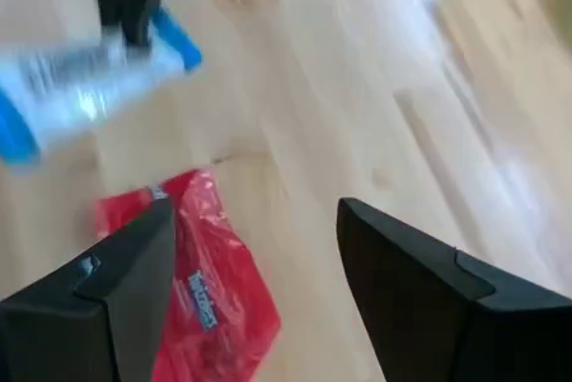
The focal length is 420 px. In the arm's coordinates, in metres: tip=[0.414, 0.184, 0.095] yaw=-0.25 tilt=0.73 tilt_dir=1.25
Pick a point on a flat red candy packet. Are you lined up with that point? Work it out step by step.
Flat red candy packet: pixel (204, 274)
Spot straight below the gripper: (237, 263)
Error right in the picture ≈ -0.016 m
Error up in the picture ≈ -0.006 m
Picture right, in the arm's axes = (cos(yaw), sin(yaw)) = (cos(-0.25), sin(-0.25)) = (0.969, -0.247)
Picture up, in the arm's axes = (-sin(yaw), cos(yaw)) = (0.247, 0.969)
Move = error right × picture right + error up × picture up = -0.016 × (0.969, -0.247) + (-0.006) × (0.247, 0.969) = (-0.017, -0.002) m
Goal = tip + move = (0.414, 0.184) + (-0.017, -0.002) = (0.397, 0.182) m
Distance to move = √((-0.017)² + (-0.002)²) = 0.017 m
Lined up (within 0.02 m)? 0.017 < 0.02, so yes
